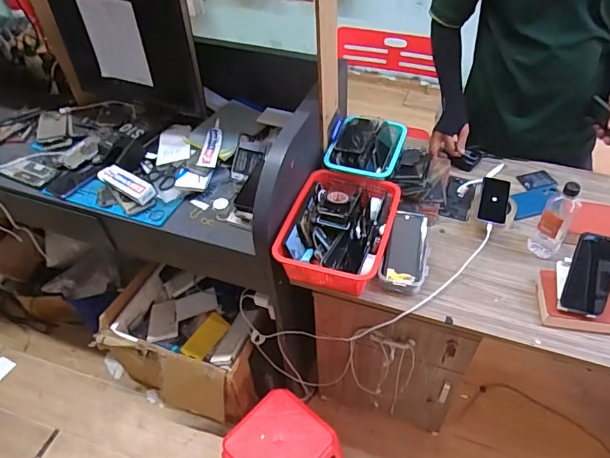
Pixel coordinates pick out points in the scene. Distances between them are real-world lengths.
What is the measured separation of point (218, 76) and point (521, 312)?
1014 millimetres

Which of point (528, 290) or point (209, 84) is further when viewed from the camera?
point (209, 84)

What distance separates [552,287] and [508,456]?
2.611ft

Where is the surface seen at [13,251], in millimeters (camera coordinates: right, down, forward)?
(-1012, 77, 1681)

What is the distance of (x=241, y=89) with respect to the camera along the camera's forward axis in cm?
140.3

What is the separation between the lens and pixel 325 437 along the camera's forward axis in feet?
4.04

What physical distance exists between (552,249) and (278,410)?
0.84 m

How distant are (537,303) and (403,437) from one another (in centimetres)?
76.3

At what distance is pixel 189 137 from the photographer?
46.68 inches

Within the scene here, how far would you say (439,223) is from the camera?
1.08m

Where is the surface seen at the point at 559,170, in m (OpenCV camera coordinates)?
(0.676, -0.154, 1.177)

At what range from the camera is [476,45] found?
1.18m

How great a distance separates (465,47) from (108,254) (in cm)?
131.5

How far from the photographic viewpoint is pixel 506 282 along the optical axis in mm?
963

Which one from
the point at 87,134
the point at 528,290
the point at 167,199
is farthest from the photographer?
the point at 87,134

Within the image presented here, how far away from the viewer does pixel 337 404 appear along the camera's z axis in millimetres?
1526

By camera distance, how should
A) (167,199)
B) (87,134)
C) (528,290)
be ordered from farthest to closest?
1. (87,134)
2. (167,199)
3. (528,290)

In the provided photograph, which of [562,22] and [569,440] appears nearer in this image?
[562,22]

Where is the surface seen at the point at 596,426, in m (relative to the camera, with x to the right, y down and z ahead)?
(0.911, 0.617, 1.373)

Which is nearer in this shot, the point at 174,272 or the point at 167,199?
the point at 167,199

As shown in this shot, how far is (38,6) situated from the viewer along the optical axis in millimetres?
1191

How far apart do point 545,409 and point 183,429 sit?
117.0cm

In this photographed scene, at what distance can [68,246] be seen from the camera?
179.4 centimetres
